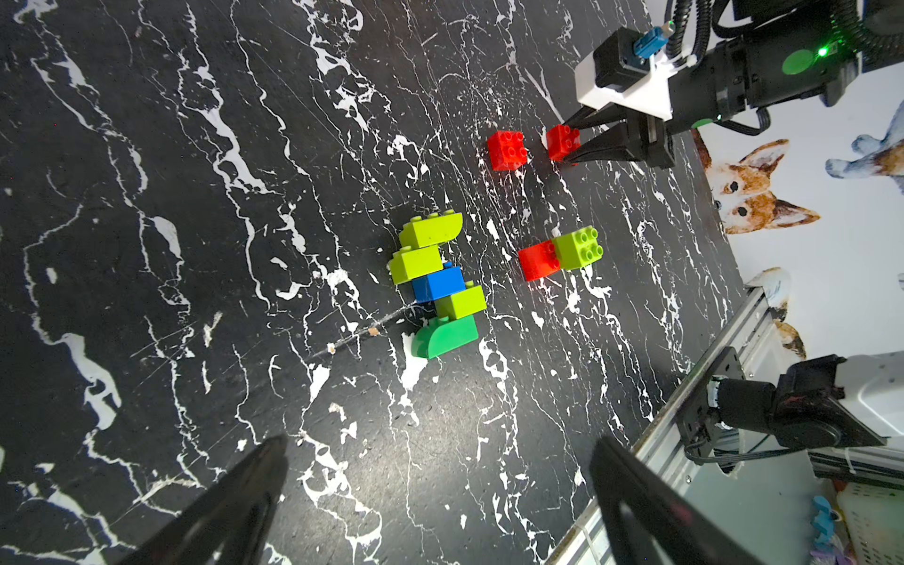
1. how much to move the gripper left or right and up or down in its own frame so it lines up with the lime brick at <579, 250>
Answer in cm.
right 12.5cm and down 2.1cm
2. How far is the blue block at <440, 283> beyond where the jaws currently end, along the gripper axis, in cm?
15.2cm
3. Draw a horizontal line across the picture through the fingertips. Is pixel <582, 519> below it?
yes
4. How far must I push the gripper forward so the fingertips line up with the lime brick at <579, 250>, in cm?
20.3cm
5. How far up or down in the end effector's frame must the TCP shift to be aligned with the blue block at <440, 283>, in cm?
down 2.6cm
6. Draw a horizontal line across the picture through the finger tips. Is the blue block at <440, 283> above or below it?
above
